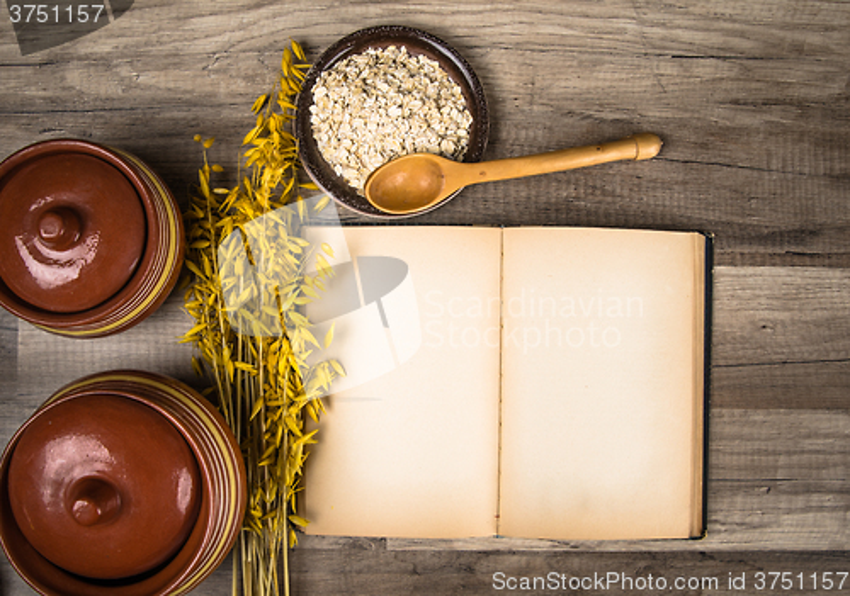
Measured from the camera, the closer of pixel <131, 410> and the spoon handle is pixel <131, 410>.
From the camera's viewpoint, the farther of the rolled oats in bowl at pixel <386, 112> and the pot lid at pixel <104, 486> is the rolled oats in bowl.
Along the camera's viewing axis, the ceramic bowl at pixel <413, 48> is 17.2 inches out.
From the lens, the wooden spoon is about 16.6 inches away.
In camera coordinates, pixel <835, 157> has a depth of 18.6 inches.
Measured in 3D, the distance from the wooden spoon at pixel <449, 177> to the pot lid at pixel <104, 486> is 11.2 inches.
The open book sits 18.0 inches from the camera.
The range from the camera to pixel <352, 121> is 16.6 inches.
